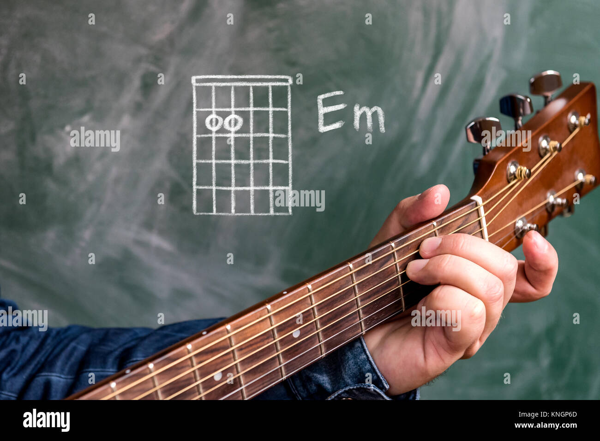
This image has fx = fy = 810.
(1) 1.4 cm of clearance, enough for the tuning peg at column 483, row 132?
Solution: No.
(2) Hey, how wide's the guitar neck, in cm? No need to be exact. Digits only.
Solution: 5
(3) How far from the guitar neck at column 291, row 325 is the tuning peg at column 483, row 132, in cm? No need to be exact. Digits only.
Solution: 20
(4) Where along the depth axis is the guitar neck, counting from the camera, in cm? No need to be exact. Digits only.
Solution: 51
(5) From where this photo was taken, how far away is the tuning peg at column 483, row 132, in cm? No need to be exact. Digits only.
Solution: 58
